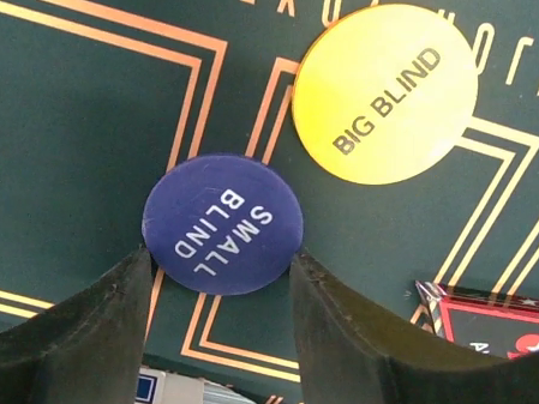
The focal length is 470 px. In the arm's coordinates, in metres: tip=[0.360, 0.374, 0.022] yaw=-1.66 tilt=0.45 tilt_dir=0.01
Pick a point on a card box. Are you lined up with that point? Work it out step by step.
Card box: at (523, 325)
Where the gripper would land: (219, 261)
Error right in the picture ≈ 0.098 m
Error up in the picture ≈ -0.019 m
Picture right, in the arm's axes = (cos(yaw), sin(yaw)) = (cos(-1.66), sin(-1.66)) = (-0.089, -0.996)
Picture up, in the arm's axes = (-sin(yaw), cos(yaw)) = (0.996, -0.089)
Move = error right · picture right + error up · picture up = 0.098 · (-0.089, -0.996) + (-0.019) · (0.996, -0.089) = (-0.028, -0.096) m
Target = tip + move = (0.360, 0.374) + (-0.028, -0.096) = (0.332, 0.278) m
Distance to move = √((-0.028)² + (-0.096)²) = 0.100 m
Lined up (within 0.02 m)? 0.100 ≥ 0.02, so no
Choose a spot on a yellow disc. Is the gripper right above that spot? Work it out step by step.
Yellow disc: at (385, 91)
Where the gripper would land: (219, 261)
Error right in the picture ≈ 0.043 m
Error up in the picture ≈ 0.054 m
Picture right, in the arm's axes = (cos(yaw), sin(yaw)) = (cos(-1.66), sin(-1.66)) = (-0.089, -0.996)
Picture up, in the arm's axes = (-sin(yaw), cos(yaw)) = (0.996, -0.089)
Move = error right · picture right + error up · picture up = 0.043 · (-0.089, -0.996) + 0.054 · (0.996, -0.089) = (0.050, -0.048) m
Target = tip + move = (0.360, 0.374) + (0.050, -0.048) = (0.410, 0.326) m
Distance to move = √(0.050² + (-0.048)²) = 0.069 m
Lined up (within 0.02 m)? 0.069 ≥ 0.02, so no
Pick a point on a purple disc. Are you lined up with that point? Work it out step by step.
Purple disc: at (221, 223)
Where the gripper would land: (219, 261)
Error right in the picture ≈ 0.000 m
Error up in the picture ≈ 0.017 m
Picture right, in the arm's axes = (cos(yaw), sin(yaw)) = (cos(-1.66), sin(-1.66)) = (-0.089, -0.996)
Picture up, in the arm's axes = (-sin(yaw), cos(yaw)) = (0.996, -0.089)
Move = error right · picture right + error up · picture up = 0.000 · (-0.089, -0.996) + 0.017 · (0.996, -0.089) = (0.017, -0.002) m
Target = tip + move = (0.360, 0.374) + (0.017, -0.002) = (0.377, 0.372) m
Distance to move = √(0.017² + (-0.002)²) = 0.017 m
Lined up (within 0.02 m)? 0.017 < 0.02, so yes
